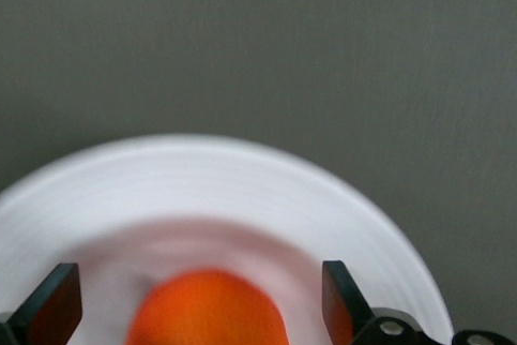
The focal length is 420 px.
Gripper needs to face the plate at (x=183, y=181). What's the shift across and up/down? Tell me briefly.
Correction is 0.008m left and 0.043m up.
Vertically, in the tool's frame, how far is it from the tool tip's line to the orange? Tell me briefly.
Approximately 0.005m down.
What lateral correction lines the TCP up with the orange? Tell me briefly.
Looks like 0.004m right.
